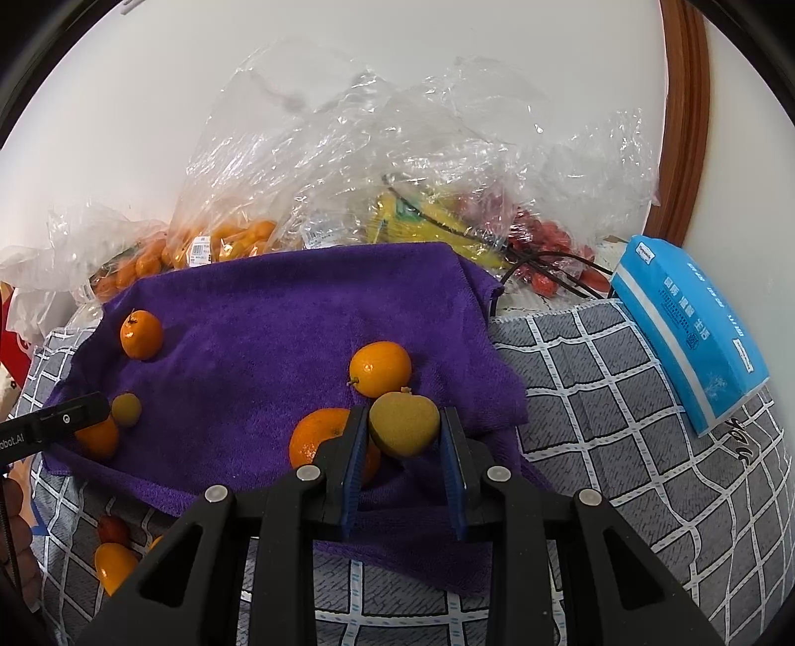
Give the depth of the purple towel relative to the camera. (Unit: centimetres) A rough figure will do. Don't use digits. Twenty-two centimetres
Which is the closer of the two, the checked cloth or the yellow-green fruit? The yellow-green fruit
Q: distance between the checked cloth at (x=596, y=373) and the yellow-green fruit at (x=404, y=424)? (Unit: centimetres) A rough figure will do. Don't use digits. Fifteen centimetres
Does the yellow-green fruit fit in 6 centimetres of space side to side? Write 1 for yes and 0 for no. 1
